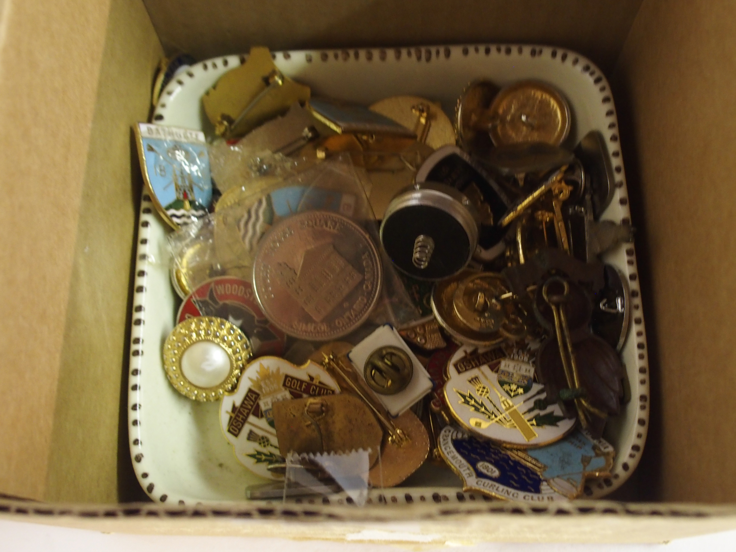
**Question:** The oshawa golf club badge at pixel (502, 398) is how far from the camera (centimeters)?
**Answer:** It's 16.4 cm away.

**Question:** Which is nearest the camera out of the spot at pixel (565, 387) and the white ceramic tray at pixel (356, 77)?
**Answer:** The spot at pixel (565, 387) is the nearer one.

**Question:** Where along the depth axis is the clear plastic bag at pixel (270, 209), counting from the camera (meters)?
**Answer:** Somewhere near 0.182 m.

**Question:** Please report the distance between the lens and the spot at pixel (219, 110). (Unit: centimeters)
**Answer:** Depth: 18.7 cm.

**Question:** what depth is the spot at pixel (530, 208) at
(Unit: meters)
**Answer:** Somewhere near 0.174 m.

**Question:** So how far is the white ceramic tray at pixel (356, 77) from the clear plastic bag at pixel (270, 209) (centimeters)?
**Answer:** They're about 4.3 cm apart.

